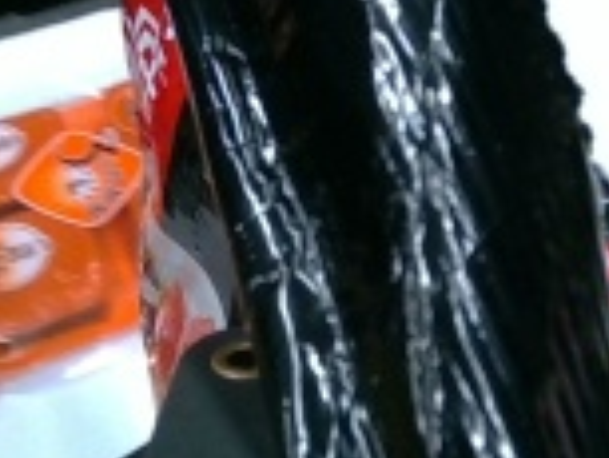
(1) When you look at this picture and think about how far things are from the camera, which would you say is nearer, pixel <332, 232> or pixel <5, 109>?
Solution: Pixel <332, 232>
(2) What is the distance between the camera and pixel <316, 221>?
Solution: 6.6 cm
(3) Estimate, in the real 3D scene, the distance from pixel <5, 109> to pixel <189, 432>.
Solution: 42.8 cm
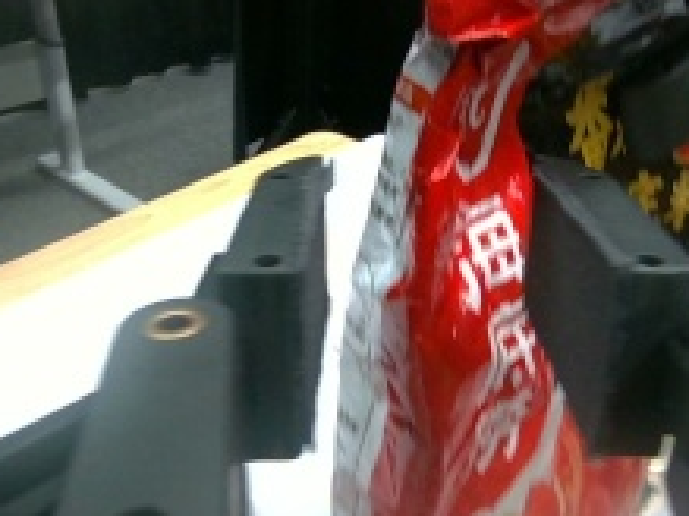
(4) When you look at this picture and think about how far things are from the camera, which would you say is nearer, pixel <501, 256> or pixel <177, 168>?
Solution: Pixel <501, 256>
(5) What is the distance between the camera and pixel <539, 272>?
Solution: 10.5 cm
(6) Estimate, in the real 3D scene, the distance from pixel <602, 36> to pixel <671, 124>.
Solution: 2.9 cm
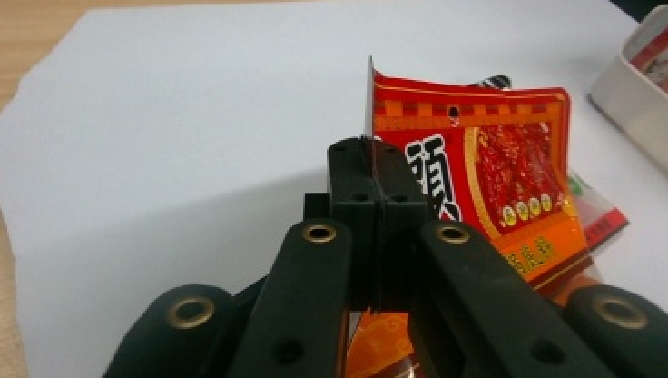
(7) When you look at this picture and think about how far things are from the camera, which would you say is nearer, pixel <320, 228> or pixel <48, 11>?
Solution: Pixel <320, 228>
(8) What is the distance between the camera and pixel <545, 249>?
Solution: 16.8 cm
(9) Estimate, in the real 3D scene, the distance from pixel <48, 11> to pixel <336, 2>.
Solution: 23.6 cm
